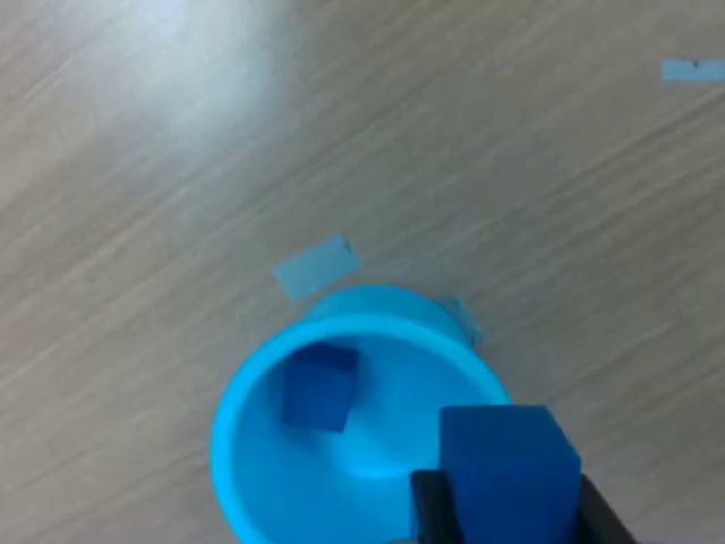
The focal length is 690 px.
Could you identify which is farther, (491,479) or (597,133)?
(597,133)

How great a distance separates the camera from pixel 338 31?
26.1 cm

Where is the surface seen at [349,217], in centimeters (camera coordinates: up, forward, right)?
(2.3, 27.6, -0.5)

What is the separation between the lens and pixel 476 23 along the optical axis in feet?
0.845

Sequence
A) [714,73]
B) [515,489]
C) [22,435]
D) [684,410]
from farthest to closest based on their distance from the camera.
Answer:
1. [22,435]
2. [684,410]
3. [714,73]
4. [515,489]

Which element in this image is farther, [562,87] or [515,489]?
[562,87]

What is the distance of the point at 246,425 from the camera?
23.2cm

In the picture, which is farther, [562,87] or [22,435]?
[22,435]

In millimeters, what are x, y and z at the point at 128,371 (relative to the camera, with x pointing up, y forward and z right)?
(-41, 297, -99)

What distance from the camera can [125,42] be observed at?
26.7cm

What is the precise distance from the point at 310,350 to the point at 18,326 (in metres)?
0.127

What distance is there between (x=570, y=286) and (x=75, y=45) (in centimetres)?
21.4

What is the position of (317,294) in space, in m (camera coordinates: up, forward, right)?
(-0.008, 0.284, -0.018)

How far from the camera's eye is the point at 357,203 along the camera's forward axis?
0.275 m

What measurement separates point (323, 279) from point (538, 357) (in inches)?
3.69

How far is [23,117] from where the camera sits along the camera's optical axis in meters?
0.275

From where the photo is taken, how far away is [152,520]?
1.024ft

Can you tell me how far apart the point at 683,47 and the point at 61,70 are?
234 mm

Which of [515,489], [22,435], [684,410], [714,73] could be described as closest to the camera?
[515,489]

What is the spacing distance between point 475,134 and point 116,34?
14.2cm

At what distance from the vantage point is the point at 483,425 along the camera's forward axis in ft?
0.502

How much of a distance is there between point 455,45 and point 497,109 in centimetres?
2.8

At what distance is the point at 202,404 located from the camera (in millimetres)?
298
